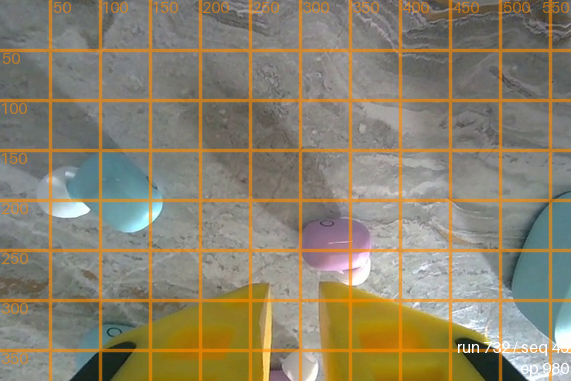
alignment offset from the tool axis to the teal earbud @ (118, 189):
1.6 inches left and 1.1 inches up.
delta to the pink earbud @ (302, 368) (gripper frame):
0.2 inches right, 2.1 inches down and 0.8 inches forward.
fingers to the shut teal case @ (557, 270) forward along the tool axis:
1.3 inches.
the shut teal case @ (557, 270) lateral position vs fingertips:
3.6 inches right.
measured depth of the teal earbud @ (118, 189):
3.4 inches.
